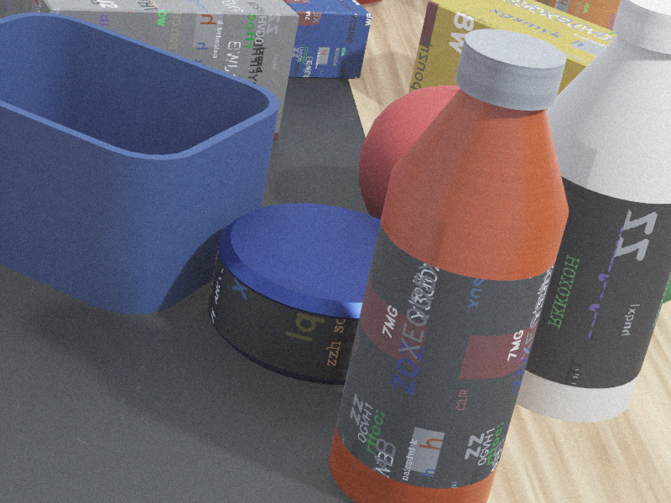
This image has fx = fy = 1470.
lens-to-can near (293, 287) distance	52.2 centimetres.
the bin near (110, 195) distance from viewpoint	53.3 centimetres.
viewer distance to the bottle near (456, 284)	43.1 centimetres.
the spot at (335, 120) depth (from camera)	76.1 centimetres.
the spot at (29, 99) to the spot at (86, 345) straight line	16.4 centimetres.
closest between the spot at (363, 116) and the spot at (86, 345)	The spot at (86, 345).
